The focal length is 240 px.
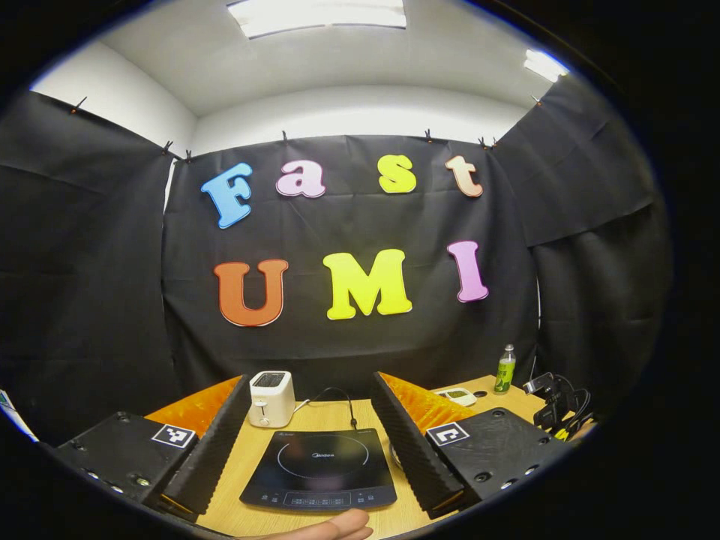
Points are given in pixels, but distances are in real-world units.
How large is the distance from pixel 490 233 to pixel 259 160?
122.7 centimetres

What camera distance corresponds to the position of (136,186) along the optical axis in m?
0.655

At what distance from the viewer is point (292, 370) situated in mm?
833

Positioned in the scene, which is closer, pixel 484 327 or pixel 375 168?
pixel 484 327

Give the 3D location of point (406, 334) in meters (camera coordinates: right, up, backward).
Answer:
(0.195, -0.290, -0.916)

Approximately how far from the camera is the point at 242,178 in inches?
38.57

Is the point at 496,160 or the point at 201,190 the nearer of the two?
the point at 201,190

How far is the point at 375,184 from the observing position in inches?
42.95

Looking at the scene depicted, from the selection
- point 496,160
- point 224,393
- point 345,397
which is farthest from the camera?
point 496,160

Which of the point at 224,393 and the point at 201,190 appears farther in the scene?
the point at 201,190

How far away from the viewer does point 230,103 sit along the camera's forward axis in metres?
1.709

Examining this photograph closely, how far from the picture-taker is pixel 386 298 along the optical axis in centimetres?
95.4

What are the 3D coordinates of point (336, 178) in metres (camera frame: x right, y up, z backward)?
(-0.097, 0.492, -1.063)

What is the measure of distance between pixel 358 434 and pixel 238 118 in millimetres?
2683

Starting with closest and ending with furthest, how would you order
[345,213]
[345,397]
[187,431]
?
[187,431] → [345,397] → [345,213]

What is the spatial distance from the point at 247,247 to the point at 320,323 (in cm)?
47.2

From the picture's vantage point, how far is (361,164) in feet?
3.617

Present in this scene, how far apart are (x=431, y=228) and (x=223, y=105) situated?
2613 millimetres

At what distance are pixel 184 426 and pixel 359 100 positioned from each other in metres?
2.386

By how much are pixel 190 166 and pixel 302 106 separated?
1360 millimetres

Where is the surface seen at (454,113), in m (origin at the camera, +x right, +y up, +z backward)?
(0.882, 1.456, -1.483)

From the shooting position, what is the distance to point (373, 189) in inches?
42.64

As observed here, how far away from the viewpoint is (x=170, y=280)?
2.610 ft
